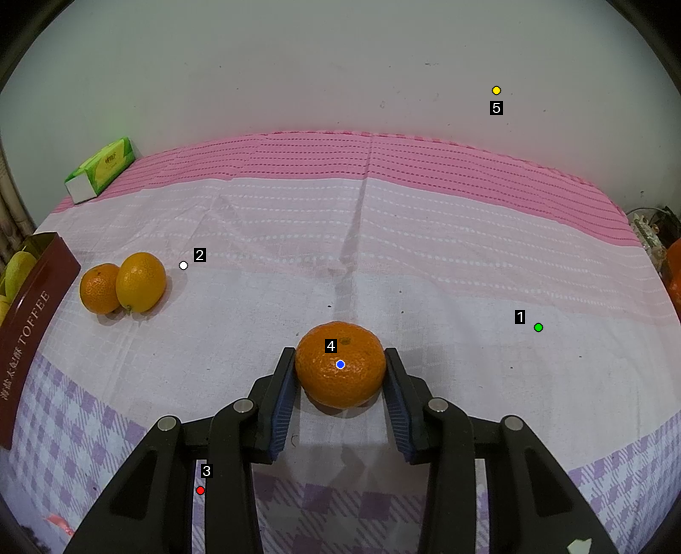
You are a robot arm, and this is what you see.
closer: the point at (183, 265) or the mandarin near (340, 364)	The mandarin near (340, 364).
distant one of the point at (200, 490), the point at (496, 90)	The point at (496, 90).
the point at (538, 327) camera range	134 millimeters.
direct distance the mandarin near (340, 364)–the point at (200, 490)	93 millimeters.
